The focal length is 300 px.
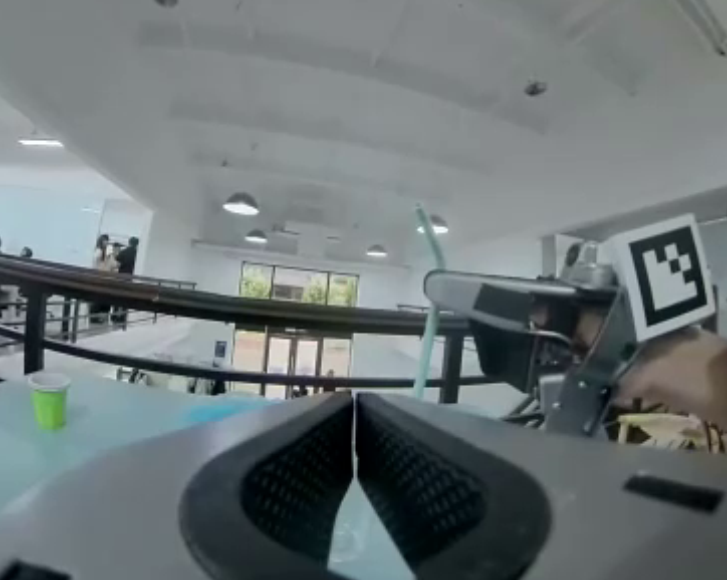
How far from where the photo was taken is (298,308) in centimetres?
88.3

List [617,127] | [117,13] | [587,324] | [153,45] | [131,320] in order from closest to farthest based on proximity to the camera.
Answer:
[587,324] < [117,13] < [153,45] < [617,127] < [131,320]

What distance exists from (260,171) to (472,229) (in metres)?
4.308

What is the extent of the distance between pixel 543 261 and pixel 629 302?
16.949 feet

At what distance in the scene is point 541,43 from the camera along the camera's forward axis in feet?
7.604

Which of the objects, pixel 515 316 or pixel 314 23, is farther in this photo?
pixel 314 23

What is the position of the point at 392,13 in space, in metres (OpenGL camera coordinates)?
(0.312, 2.715, -2.272)

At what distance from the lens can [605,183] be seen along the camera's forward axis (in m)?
3.346

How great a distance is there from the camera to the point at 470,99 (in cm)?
347.4

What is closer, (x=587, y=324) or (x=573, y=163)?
(x=587, y=324)

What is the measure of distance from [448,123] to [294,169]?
2.902 metres

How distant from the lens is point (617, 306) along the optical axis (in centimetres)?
16.1

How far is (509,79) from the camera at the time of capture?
2.993m

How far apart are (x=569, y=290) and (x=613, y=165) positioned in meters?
4.665

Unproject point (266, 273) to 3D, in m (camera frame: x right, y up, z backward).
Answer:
(-2.081, 0.318, -6.328)

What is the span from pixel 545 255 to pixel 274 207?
5.329 meters

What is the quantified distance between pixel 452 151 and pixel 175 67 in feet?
14.594

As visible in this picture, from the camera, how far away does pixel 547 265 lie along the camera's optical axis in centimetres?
454.9

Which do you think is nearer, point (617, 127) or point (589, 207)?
point (617, 127)

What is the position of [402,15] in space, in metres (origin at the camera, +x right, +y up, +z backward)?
(0.413, 2.693, -2.276)

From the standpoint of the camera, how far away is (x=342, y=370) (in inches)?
322.02

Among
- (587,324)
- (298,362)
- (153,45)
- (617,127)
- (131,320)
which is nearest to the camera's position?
(587,324)

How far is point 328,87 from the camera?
11.349ft
